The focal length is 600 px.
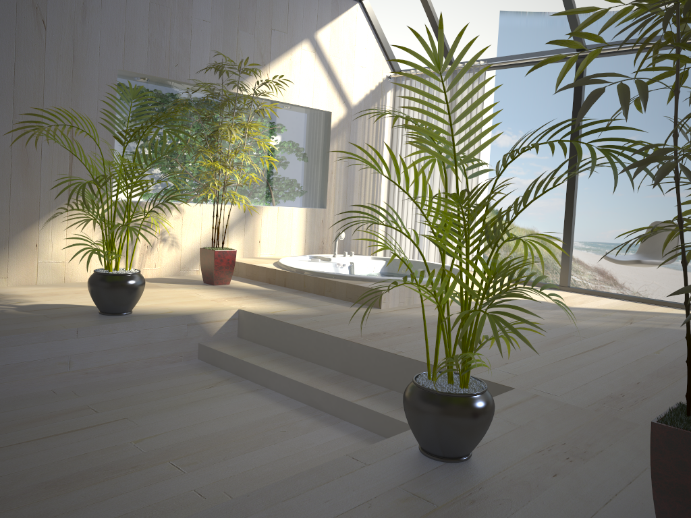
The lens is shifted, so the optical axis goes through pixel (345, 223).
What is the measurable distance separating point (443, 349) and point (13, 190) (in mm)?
2975

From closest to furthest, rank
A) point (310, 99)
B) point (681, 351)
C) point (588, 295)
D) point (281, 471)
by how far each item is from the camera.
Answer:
point (281, 471) < point (681, 351) < point (588, 295) < point (310, 99)

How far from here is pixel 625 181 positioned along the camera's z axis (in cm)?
1426

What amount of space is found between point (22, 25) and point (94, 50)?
1.58 ft

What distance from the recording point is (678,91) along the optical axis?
1256mm

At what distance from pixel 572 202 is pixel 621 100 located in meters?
4.38

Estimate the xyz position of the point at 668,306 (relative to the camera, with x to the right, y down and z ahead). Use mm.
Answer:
(2539, 656, 4697)

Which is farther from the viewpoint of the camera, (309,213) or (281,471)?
(309,213)

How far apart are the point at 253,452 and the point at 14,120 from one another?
2901mm

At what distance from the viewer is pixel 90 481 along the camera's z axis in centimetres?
196

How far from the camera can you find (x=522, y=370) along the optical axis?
2627 millimetres

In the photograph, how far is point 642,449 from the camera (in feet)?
5.98

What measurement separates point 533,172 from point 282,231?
10700mm

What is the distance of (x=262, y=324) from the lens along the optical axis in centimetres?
347

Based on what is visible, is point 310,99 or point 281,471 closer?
point 281,471

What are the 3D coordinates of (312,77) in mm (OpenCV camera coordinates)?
(-321, -1405, 5748)

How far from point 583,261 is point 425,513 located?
14.4 metres

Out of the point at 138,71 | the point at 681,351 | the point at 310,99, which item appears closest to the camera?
the point at 681,351

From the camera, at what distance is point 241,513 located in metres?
1.33

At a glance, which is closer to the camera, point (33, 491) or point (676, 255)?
point (676, 255)

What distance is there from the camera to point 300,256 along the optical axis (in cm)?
540

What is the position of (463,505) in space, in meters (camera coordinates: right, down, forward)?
(0.28, 0.67, 1.42)

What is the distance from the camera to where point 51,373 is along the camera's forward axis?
286 centimetres
